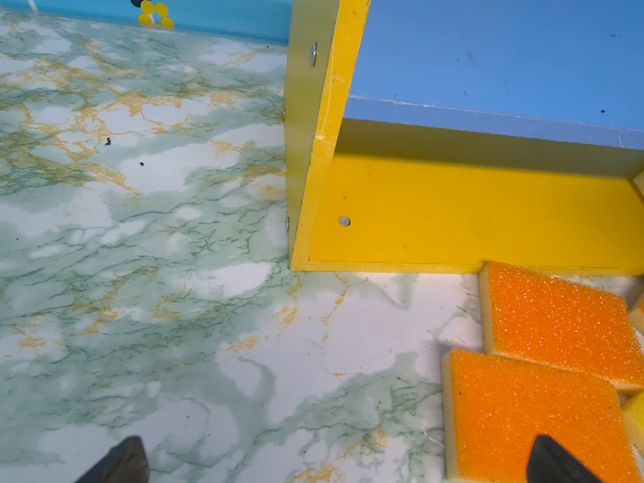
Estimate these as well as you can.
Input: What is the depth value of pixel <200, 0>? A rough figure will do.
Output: 459 millimeters.
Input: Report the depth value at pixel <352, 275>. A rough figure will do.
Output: 299 millimeters.
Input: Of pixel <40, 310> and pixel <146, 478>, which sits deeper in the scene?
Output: Pixel <40, 310>.
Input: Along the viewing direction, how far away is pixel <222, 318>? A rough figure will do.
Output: 263 millimeters.
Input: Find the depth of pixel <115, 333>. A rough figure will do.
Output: 245 millimeters.
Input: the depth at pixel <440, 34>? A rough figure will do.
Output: 235 millimeters.
